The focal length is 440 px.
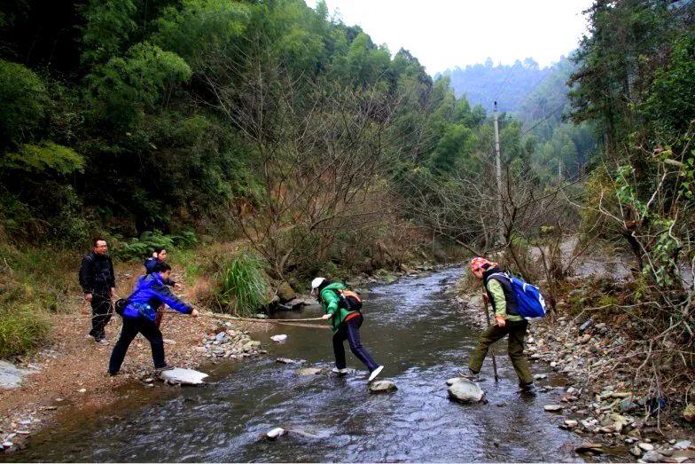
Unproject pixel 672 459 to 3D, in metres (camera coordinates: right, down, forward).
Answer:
(2.69, 1.88, 3.65)

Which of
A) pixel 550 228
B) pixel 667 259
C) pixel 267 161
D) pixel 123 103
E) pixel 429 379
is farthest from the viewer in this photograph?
pixel 267 161

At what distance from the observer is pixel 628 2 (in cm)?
1686

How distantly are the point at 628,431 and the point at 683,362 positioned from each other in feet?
2.78

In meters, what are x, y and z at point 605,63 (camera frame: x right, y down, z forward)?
(10.18, -6.64, 17.38)

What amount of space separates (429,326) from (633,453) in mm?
6117

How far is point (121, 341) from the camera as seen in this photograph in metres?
6.16

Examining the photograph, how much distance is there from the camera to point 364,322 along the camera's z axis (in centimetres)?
1052

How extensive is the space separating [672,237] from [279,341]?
22.5 ft

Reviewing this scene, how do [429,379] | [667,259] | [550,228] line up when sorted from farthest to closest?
[550,228] → [429,379] → [667,259]

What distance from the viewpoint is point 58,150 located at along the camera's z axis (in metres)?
9.58

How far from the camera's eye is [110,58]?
11273 mm

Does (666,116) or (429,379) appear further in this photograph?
(666,116)

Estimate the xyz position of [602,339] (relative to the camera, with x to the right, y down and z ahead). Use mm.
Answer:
(3916, 1648, 6777)

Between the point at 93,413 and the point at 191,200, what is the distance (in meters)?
11.9

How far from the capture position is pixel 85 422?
495cm

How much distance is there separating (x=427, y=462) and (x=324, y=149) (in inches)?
456

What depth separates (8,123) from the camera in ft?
28.7

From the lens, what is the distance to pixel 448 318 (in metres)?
10.7

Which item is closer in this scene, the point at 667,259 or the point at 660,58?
the point at 667,259

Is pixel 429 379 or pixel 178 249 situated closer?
pixel 429 379

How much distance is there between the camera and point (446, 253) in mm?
29141

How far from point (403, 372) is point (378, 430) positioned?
2.07 metres
